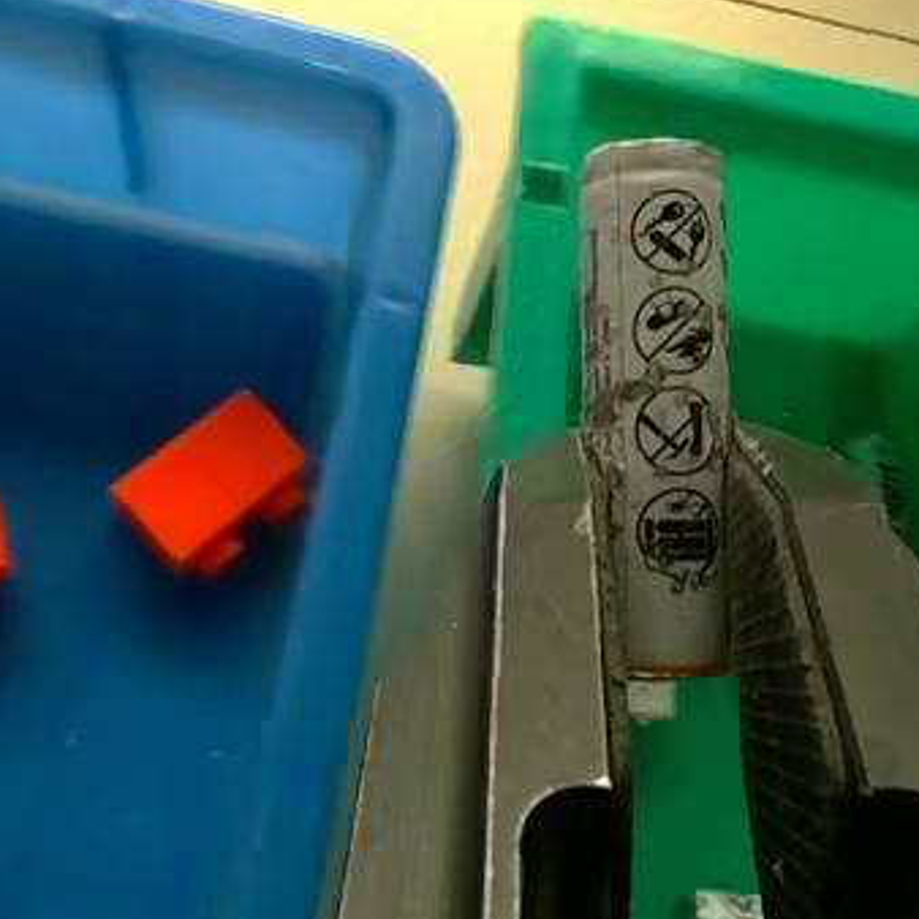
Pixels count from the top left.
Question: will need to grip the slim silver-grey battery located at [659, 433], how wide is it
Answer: 13 millimeters

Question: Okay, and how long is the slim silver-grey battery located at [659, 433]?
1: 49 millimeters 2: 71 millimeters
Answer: 1: 49 millimeters

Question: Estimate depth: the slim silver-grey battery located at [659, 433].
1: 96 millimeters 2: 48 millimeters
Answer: 1: 96 millimeters

